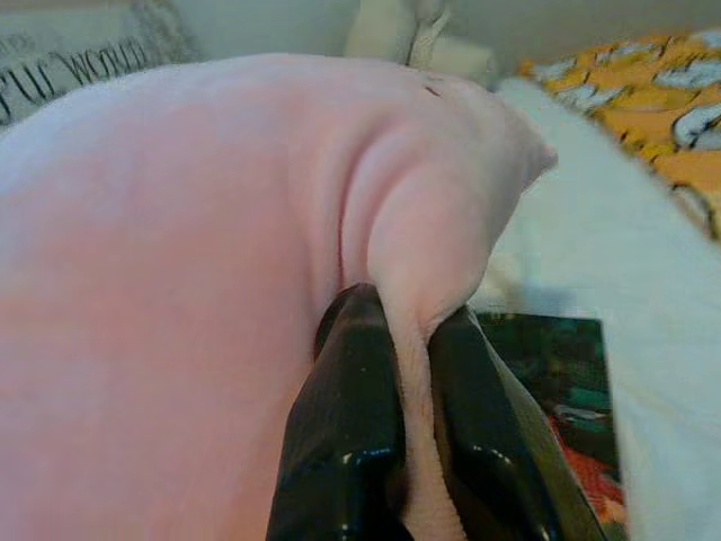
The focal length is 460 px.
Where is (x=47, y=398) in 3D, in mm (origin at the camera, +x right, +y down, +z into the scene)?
(-55, 23, 81)

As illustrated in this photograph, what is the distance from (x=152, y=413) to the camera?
82 mm

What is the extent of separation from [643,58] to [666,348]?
39.99 inches

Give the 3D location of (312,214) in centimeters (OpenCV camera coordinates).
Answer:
(-1.1, -1.2, 10.7)

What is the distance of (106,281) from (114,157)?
36mm

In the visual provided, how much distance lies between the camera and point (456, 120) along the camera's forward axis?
5.40 inches

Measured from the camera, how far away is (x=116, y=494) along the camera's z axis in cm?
7.4

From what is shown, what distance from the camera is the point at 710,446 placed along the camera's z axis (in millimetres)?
287

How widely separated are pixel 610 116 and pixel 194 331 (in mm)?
938

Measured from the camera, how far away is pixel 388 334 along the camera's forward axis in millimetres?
69

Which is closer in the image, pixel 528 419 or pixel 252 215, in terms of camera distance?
pixel 528 419

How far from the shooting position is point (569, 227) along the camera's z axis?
556 millimetres

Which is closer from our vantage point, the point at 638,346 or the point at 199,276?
the point at 199,276

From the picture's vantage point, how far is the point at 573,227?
1.817ft

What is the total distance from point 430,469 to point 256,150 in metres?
0.086

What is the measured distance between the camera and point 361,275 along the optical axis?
0.321ft

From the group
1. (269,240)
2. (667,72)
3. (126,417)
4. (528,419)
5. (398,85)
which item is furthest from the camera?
(667,72)

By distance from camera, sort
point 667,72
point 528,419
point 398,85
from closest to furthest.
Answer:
point 528,419 < point 398,85 < point 667,72

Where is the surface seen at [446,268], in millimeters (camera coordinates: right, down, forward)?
(15, 0, 80)

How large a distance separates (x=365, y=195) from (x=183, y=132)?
2.03 inches

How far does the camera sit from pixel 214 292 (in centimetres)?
9.6

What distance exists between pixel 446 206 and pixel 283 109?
5.9 centimetres
